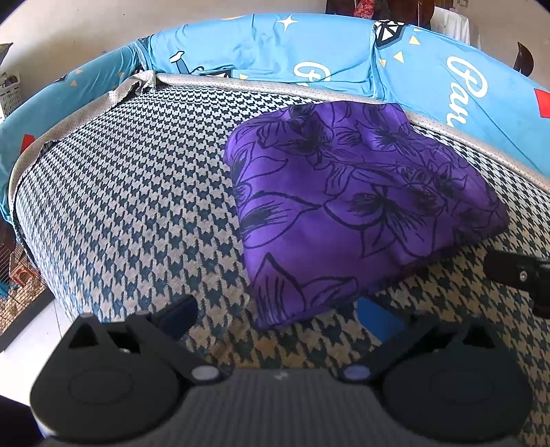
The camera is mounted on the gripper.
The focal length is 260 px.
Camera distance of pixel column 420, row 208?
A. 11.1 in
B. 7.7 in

B

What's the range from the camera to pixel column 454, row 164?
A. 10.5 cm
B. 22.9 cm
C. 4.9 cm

B

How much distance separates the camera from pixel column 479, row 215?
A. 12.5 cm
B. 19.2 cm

B

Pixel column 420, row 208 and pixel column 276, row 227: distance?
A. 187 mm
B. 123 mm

B

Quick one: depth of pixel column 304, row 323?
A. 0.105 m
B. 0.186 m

B

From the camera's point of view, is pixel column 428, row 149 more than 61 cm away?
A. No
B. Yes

A

